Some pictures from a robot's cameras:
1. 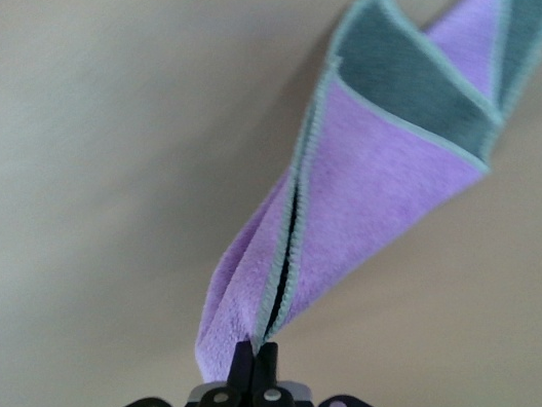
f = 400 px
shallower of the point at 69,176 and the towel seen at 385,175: the towel seen at 385,175
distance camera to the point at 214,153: 253 millimeters
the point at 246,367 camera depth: 135 millimeters
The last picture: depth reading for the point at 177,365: 377 millimeters
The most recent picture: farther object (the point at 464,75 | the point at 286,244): the point at 464,75
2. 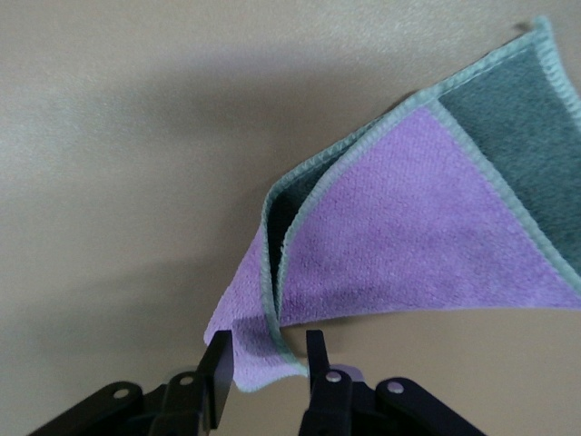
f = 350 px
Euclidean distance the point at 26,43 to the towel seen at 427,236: 193 millimeters
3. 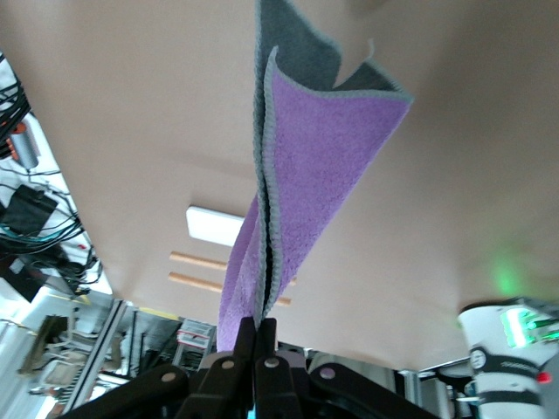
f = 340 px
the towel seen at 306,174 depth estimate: 178 millimeters
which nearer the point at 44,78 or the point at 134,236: the point at 44,78
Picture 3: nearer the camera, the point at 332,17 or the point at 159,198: the point at 332,17
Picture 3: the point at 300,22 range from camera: 224 millimeters
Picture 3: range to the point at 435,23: 338 millimeters
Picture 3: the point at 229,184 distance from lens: 602 millimeters
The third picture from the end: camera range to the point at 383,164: 213 millimeters
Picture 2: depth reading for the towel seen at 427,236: 156 millimeters
